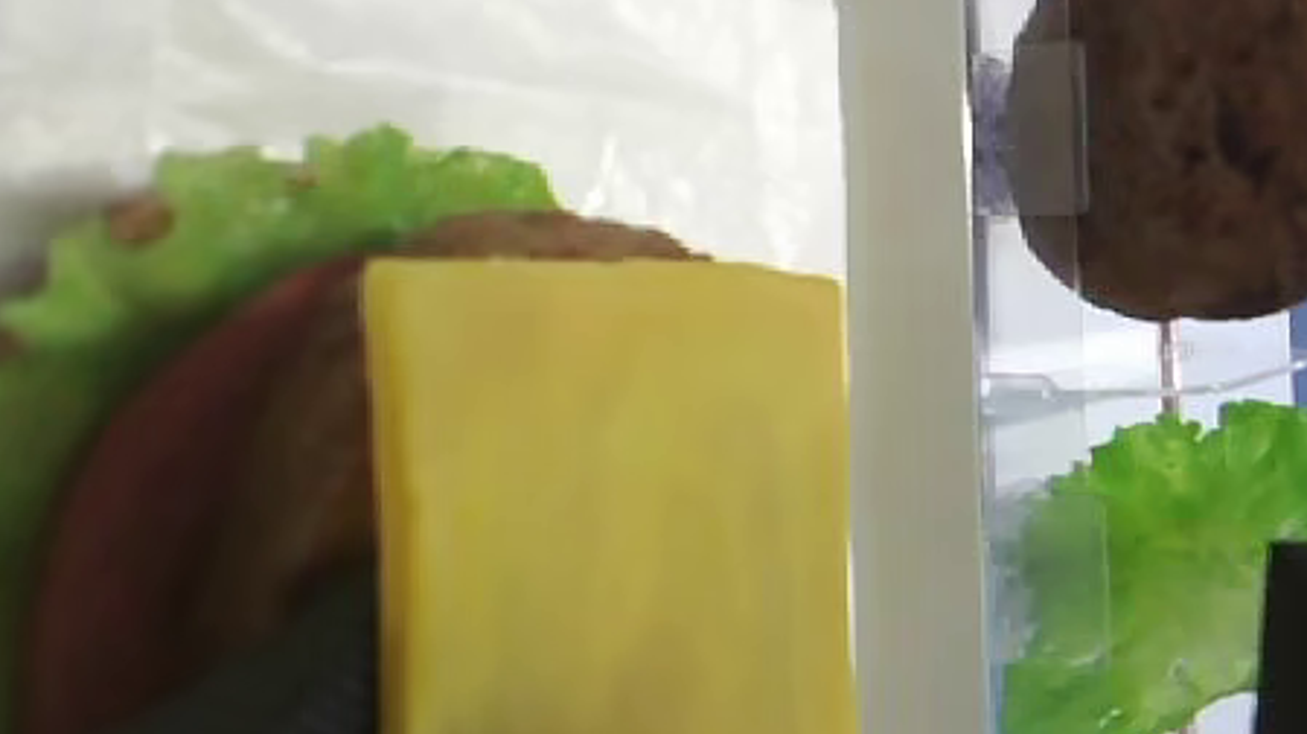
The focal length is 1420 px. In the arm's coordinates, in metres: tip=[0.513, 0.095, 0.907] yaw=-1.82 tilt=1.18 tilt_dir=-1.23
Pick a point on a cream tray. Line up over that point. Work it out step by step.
Cream tray: at (900, 263)
Spot straight below the gripper: (587, 637)
Error right in the picture ≈ 0.138 m
Error up in the picture ≈ 0.064 m
Picture right, in the arm's axes = (cos(yaw), sin(yaw)) = (cos(-1.82), sin(-1.82)) = (-0.247, -0.969)
Picture up, in the arm's axes = (-sin(yaw), cos(yaw)) = (0.969, -0.247)
Move = error right * picture right + error up * picture up = 0.138 * (-0.247, -0.969) + 0.064 * (0.969, -0.247) = (0.028, -0.150) m
Goal = tip + move = (0.513, 0.095) + (0.028, -0.150) = (0.541, -0.055) m
Length of the move = sqrt(0.028^2 + (-0.150)^2) = 0.153 m
Already lined up (within 0.02 m)? 0.153 >= 0.02, so no
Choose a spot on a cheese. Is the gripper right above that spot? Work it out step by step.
Cheese: at (609, 645)
Spot straight below the gripper: (587, 637)
Error right in the picture ≈ 0.003 m
Error up in the picture ≈ 0.000 m
Picture right, in the arm's axes = (cos(yaw), sin(yaw)) = (cos(-1.82), sin(-1.82)) = (-0.247, -0.969)
Picture up, in the arm's axes = (-sin(yaw), cos(yaw)) = (0.969, -0.247)
Move = error right * picture right + error up * picture up = 0.003 * (-0.247, -0.969) + 0.000 * (0.969, -0.247) = (-0.001, -0.003) m
Goal = tip + move = (0.513, 0.095) + (-0.001, -0.003) = (0.512, 0.092) m
Length of the move = sqrt((-0.001)^2 + (-0.003)^2) = 0.003 m
Lined up (within 0.02 m)? 0.003 < 0.02, so yes
